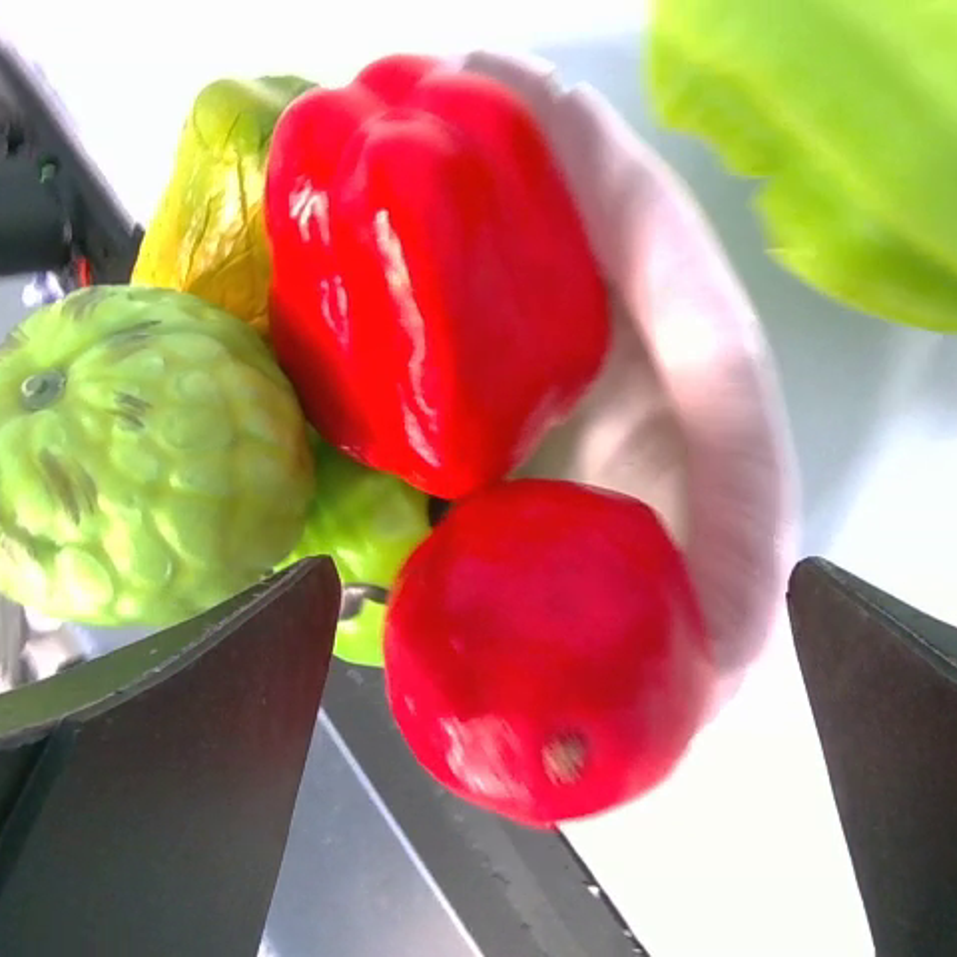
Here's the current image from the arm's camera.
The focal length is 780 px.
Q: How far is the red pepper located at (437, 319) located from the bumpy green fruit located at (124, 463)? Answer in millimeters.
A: approx. 65 mm
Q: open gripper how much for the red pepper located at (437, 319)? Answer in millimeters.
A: approx. 74 mm
